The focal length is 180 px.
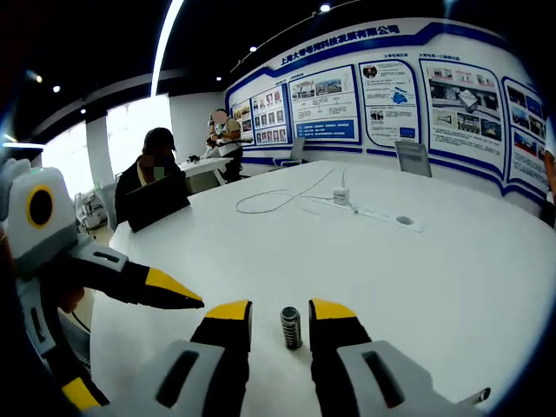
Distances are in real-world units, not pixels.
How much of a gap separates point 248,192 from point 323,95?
7.301 ft

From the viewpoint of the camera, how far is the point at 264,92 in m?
2.868

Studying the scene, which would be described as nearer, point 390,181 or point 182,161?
point 390,181

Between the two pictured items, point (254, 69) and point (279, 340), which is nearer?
point (279, 340)

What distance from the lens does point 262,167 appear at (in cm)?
377.5

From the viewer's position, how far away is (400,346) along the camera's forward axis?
0.114 m

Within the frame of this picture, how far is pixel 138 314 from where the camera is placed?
166 millimetres

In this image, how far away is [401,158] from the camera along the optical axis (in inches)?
40.42

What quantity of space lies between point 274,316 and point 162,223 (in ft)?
1.466

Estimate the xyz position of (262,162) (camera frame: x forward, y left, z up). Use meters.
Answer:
(3.715, 0.385, 1.093)

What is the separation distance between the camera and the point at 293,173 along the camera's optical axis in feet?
2.763

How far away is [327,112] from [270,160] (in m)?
1.593

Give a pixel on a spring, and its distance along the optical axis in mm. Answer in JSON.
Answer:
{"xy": [291, 327], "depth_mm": 122}

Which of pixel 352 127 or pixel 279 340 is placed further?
pixel 352 127

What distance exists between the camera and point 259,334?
6.22 inches

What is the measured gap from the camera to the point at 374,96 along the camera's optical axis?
1.558m

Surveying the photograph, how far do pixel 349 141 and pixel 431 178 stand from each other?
1628 mm

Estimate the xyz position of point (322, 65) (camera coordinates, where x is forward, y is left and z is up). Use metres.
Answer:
(1.832, -0.567, 2.040)
